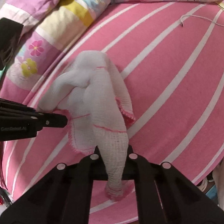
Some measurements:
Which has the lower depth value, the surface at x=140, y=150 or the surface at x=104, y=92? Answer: The surface at x=104, y=92 is the nearer one.
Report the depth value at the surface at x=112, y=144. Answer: That's 2.7 in.
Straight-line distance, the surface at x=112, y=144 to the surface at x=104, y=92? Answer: Straight line: 1.4 in.
